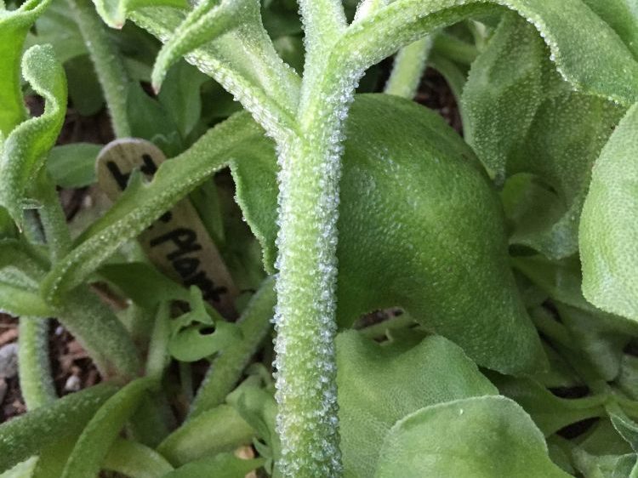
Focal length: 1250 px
(1) how far away is the wooden plant label at (169, 230) from the spot at pixel (431, 82)
(in mm)
Solution: 117 mm.
(2) farther from camera: the pale green stem at (319, 237) or the curled leaf at (534, 136)?
Solution: The curled leaf.
(3) Range to the wooden plant label at (169, 230), in mm?
Solution: 287 mm.
(4) What's the depth of the spot at pixel (306, 223) in this frame, in mm?
Solution: 210 mm.
(5) Work out how far the spot at pixel (82, 104) is from the camera's viewpoint. (in mm)
Solution: 350 mm.
(6) Kindly provide the distance between the pale green stem at (319, 237) and the curled leaf at (534, 136). (in mm)
Solution: 62 mm.
(7) Which sits in front relative to the camera, the spot at pixel (431, 82) or the spot at pixel (518, 128)?
Solution: The spot at pixel (518, 128).
